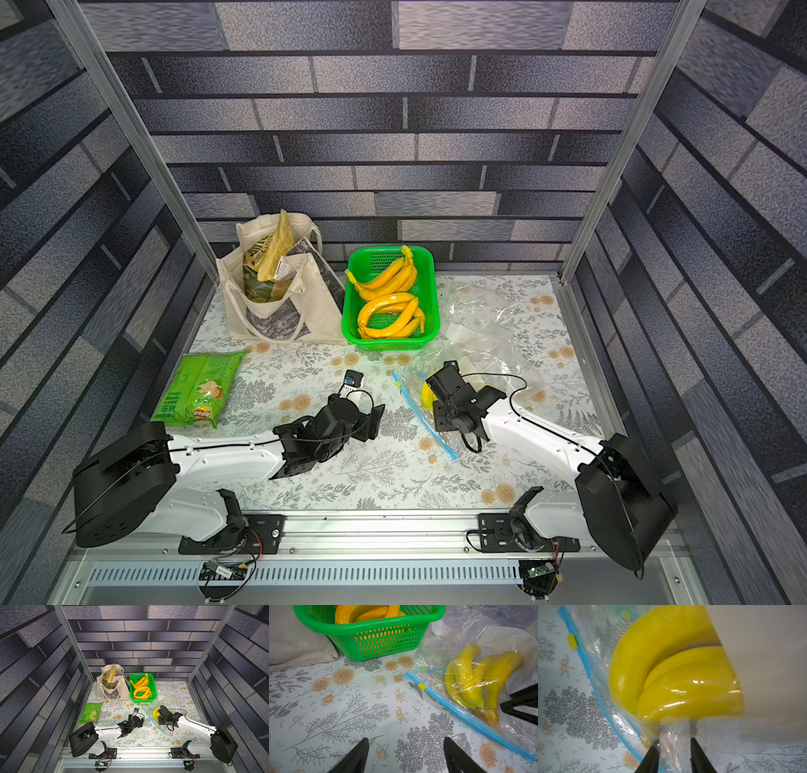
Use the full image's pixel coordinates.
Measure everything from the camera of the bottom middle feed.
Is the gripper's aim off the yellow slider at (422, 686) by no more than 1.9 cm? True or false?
false
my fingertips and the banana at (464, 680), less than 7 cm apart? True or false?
false
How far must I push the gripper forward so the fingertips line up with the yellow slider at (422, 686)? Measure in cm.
10.9
